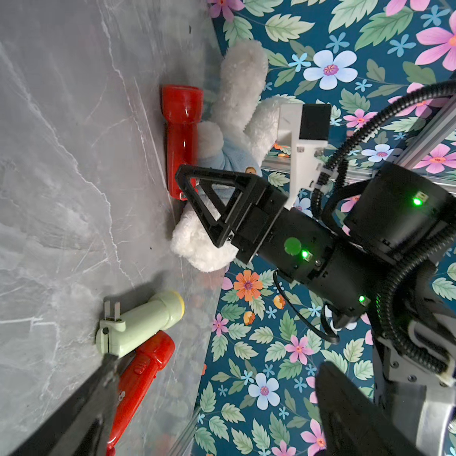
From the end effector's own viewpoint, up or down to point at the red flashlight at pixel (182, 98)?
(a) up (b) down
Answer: (a)
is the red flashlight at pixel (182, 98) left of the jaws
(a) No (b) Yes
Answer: (b)
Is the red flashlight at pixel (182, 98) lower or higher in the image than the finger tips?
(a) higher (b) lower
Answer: (a)
